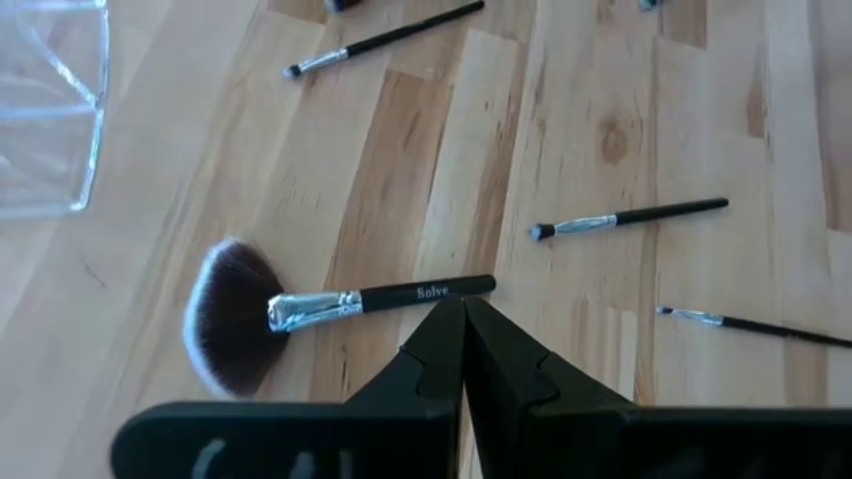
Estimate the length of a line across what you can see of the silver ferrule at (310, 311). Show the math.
True span ≈ 4.7 cm
Edges: (268, 314), (362, 309)
Span in pixels = √((362 - 268)² + (314 - 309)²) = 94 px
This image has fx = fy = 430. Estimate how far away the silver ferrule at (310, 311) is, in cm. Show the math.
Depth = focal length · true span / span in pixels = 430 · 4.7 / 94 = 21.5 cm
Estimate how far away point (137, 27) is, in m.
0.253
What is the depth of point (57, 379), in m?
0.199
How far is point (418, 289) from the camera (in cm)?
23.0
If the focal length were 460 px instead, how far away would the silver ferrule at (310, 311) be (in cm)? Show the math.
Depth = focal length · true span / span in pixels = 460 · 4.7 / 94 = 23.0 cm
